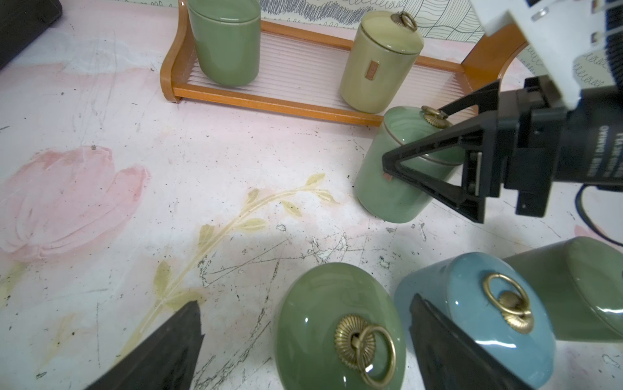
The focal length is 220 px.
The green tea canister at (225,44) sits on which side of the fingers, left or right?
Left.

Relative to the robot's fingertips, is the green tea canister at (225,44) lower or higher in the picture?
Higher.

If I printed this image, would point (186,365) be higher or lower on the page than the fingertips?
Lower.

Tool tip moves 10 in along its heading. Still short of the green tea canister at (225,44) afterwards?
no

